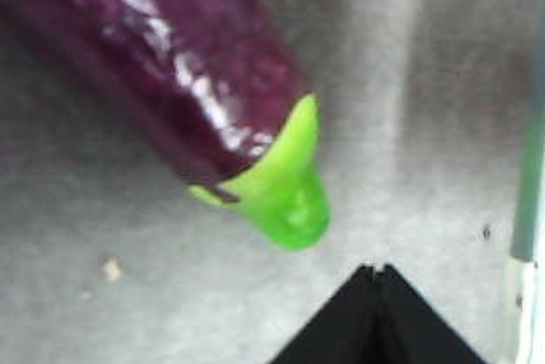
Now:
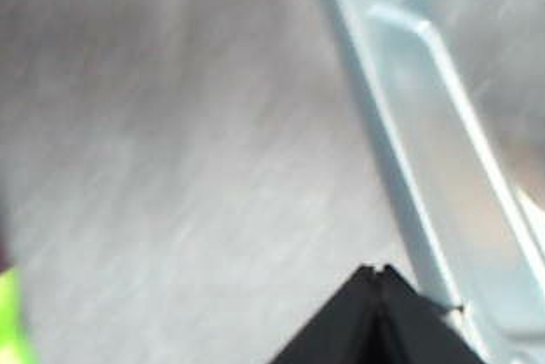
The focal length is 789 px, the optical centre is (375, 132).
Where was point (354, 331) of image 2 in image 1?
on the gripper
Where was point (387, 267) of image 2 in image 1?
on the gripper
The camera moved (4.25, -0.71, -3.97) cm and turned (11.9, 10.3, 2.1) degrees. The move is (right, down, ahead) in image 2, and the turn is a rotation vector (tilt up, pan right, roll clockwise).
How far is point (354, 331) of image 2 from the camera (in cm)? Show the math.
In image 1: it moves with the camera, so can't triangulate
Estimated depth ≈ 10.4 cm
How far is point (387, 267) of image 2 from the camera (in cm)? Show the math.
In image 1: it moves with the camera, so can't triangulate
Estimated depth ≈ 12.8 cm
